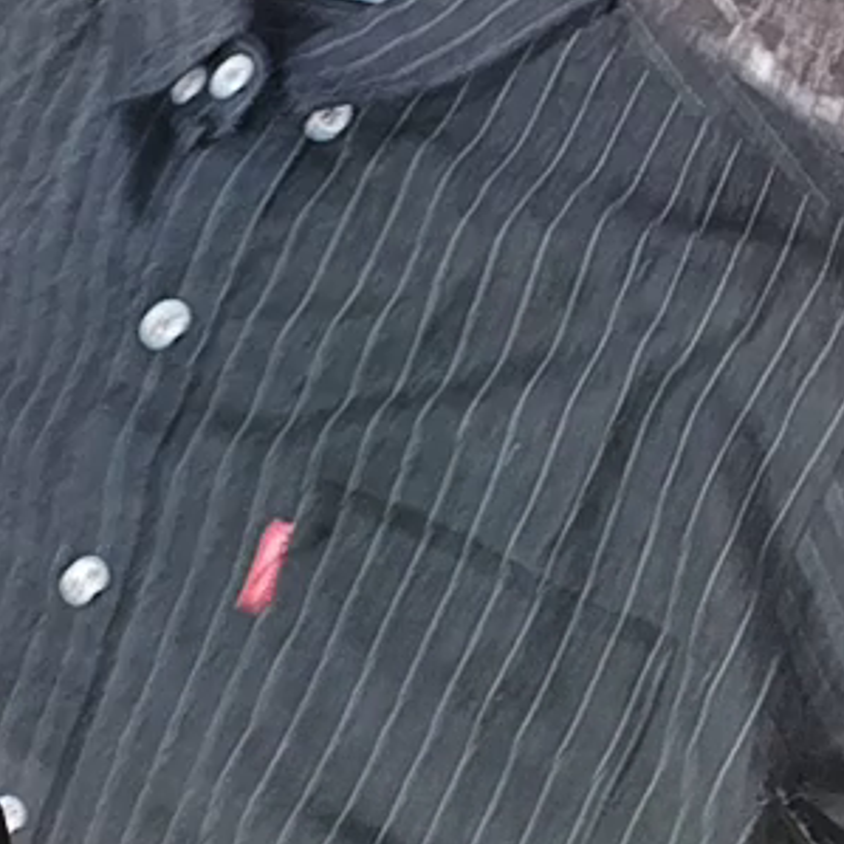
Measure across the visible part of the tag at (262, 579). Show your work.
Actual span: about 2.9 cm
Endpoints: (250, 615), (285, 519)
Apparent span = sqrt((285 - 250)^2 + (615 - 519)^2) = 102 px
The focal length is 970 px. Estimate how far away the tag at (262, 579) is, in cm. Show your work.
Distance = focal length * actual span / apparent span = 970 * 2.9 / 102 = 27.6 cm
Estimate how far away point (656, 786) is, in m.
0.22
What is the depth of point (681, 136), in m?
0.26
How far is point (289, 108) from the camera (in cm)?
29.1
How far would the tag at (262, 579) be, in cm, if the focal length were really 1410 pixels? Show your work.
Distance = focal length * actual span / apparent span = 1410 * 2.9 / 102 = 40.1 cm
